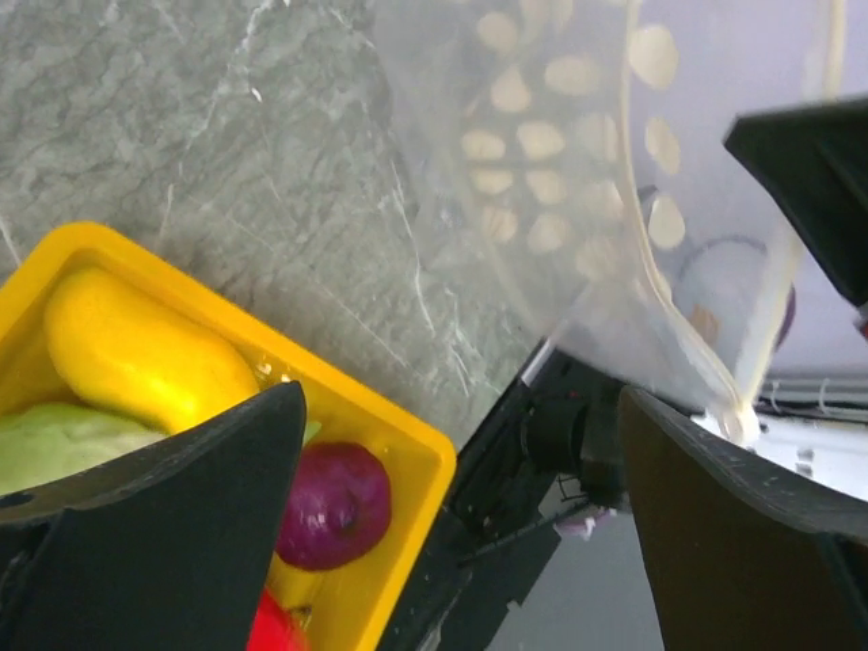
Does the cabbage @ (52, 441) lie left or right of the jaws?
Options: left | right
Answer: left
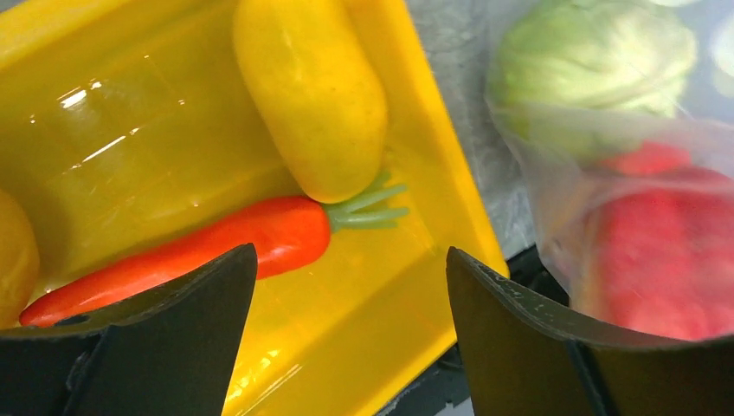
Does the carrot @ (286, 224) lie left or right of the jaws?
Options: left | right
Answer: left
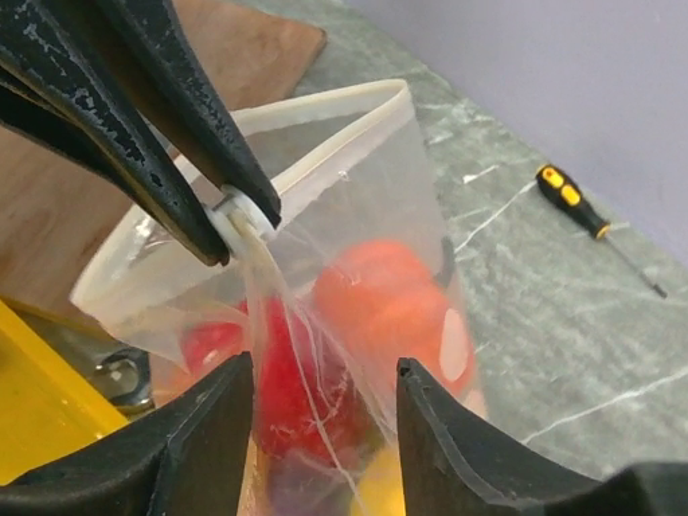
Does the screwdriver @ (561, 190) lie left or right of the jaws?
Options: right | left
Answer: right
